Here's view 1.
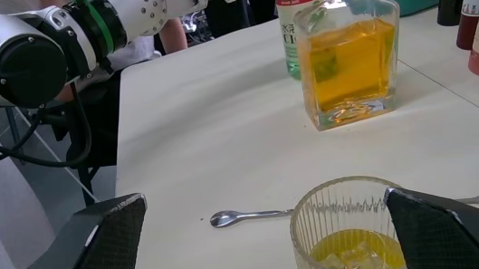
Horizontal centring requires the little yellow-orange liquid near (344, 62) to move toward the left.
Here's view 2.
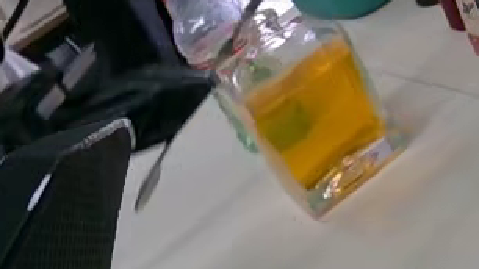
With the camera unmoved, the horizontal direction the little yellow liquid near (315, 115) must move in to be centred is left.
